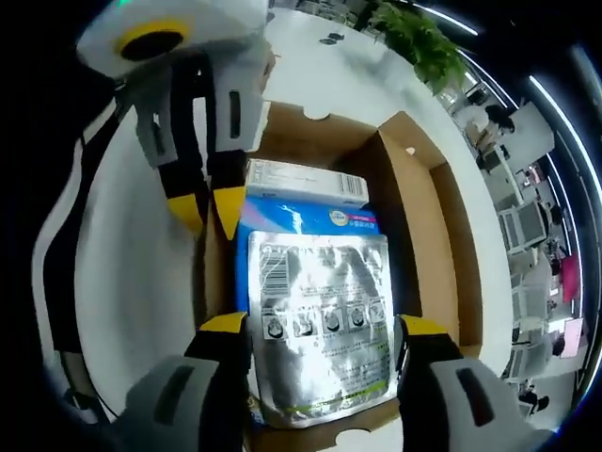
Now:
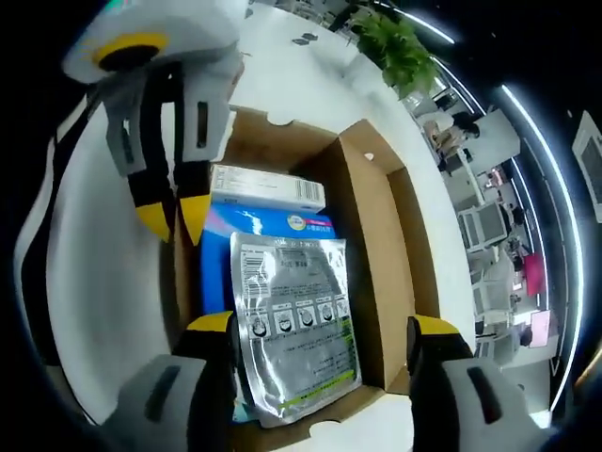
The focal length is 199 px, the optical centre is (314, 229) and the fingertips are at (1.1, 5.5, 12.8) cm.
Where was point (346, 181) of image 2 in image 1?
[389, 175]
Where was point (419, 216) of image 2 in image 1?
[464, 213]
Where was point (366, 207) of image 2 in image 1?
[410, 203]
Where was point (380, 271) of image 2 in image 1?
[425, 272]
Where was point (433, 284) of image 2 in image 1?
[477, 288]
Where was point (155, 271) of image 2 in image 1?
[188, 268]
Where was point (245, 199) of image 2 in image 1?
[284, 193]
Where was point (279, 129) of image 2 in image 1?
[316, 123]
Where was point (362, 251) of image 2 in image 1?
[407, 250]
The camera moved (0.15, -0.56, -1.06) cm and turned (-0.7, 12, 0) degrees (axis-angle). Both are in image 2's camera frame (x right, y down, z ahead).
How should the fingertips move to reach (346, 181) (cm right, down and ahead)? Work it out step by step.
Match in image 1: (389, 175)
Lens distortion: small
Without the rotation = (389, 175) rotated by (0.7, -12, 0) degrees = (344, 175)
Disparity in y = 175 - 181 = -6 px, too small to triangulate
Estimated depth ≈ 20.7 cm
Right of the camera ≈ 3.5 cm
Down from the camera ≈ -5.2 cm
From the fingertips = (right, down, depth) - fingertips = (3.5, -5.2, 20.7) - (1.1, 5.5, 12.8) = (2.4, -10.7, 7.9) cm
Between the fingers? no
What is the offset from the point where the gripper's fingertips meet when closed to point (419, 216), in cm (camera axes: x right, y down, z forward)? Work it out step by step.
Match in image 1: (464, 213)
Lens distortion: too large to triangulate
Estimated depth ≈ 29.0 cm
Right of the camera ≈ 17.2 cm
Down from the camera ≈ -2.2 cm
From the fingertips = (right, down, depth) - fingertips = (17.2, -2.2, 29.0) - (1.1, 5.5, 12.8) = (16.1, -7.7, 16.2) cm
Between the fingers? no
